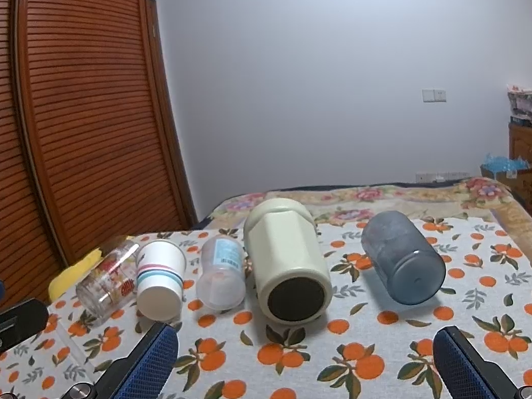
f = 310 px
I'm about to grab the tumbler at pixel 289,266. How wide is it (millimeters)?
68
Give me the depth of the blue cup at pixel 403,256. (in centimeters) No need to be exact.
28
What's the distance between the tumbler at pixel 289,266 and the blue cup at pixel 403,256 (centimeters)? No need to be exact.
11
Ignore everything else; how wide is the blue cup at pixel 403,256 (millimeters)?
60
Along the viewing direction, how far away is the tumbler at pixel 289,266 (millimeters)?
266
